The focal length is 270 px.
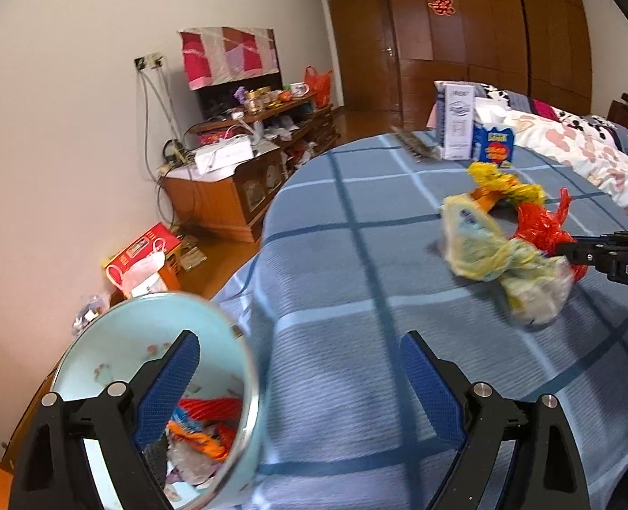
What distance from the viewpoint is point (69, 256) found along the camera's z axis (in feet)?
2.65

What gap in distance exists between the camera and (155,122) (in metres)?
1.11

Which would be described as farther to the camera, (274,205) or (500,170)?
(500,170)

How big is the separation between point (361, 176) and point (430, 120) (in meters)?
2.24

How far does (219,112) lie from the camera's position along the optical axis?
133.7 centimetres

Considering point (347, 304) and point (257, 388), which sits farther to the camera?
point (347, 304)

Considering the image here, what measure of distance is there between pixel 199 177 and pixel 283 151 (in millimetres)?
626

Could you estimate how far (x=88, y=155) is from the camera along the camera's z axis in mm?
821

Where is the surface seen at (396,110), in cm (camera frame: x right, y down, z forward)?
(120.5, -205.4, 338.3)

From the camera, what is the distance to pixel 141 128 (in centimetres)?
104.1

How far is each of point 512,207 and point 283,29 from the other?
284.4cm

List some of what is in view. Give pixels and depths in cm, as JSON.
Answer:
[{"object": "light-blue bin", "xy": [122, 354], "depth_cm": 24.1}]

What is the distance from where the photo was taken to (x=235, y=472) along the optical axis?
11.7cm

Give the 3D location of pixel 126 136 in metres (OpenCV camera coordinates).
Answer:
(-0.882, -0.576, 0.980)

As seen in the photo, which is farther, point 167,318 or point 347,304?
point 167,318

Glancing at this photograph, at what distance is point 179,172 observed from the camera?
1.16 metres

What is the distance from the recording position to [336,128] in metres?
2.87

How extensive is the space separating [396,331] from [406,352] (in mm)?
62
